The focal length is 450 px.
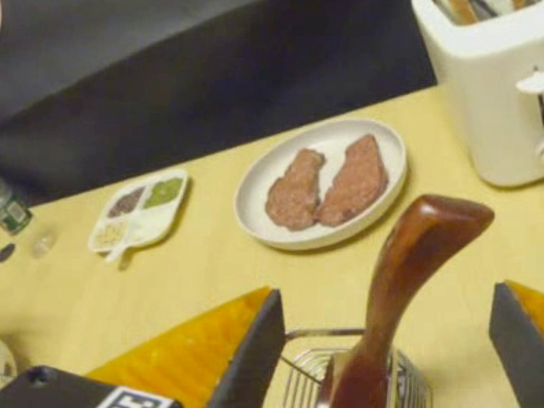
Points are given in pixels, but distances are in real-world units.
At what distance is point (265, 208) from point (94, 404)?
40.8 cm

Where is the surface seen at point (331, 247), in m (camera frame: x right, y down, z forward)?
(0.054, 0.047, 0.412)

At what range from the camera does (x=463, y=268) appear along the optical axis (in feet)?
1.052

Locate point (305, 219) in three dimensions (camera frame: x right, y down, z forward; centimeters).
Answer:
(3.2, 1.8, 43.6)

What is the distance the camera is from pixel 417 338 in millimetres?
294

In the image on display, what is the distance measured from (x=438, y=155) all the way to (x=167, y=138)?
52.4 cm

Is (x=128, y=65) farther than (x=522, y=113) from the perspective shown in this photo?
Yes

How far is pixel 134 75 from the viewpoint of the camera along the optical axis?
28.36 inches

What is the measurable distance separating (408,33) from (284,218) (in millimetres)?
405

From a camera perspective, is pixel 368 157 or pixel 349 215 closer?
pixel 349 215

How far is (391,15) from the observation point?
1.975ft

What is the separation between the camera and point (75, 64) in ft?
2.361

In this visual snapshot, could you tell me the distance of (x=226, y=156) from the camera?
0.646m

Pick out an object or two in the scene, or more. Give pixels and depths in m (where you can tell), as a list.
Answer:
- toaster [514,72]: 0.267 m
- spoon [390,320]

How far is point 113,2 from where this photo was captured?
2.126ft

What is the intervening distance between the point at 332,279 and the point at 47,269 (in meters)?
0.477

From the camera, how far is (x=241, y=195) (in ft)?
1.663

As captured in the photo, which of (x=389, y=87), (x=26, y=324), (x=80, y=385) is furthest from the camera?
(x=389, y=87)
